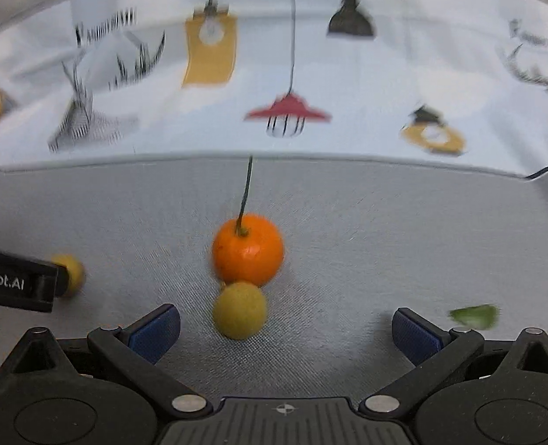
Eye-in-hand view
If I drew a straight line from the spot at pixel (386,274) to the spot at pixel (243,14), how long would it be in cm? 33.4 cm
How much is the distance from the spot at pixel (535,54) to the spot at pixel (27,190) in cm? 62.9 cm
please estimate depth for the spot at pixel (27,190)
I need it in cm. 25.3 cm
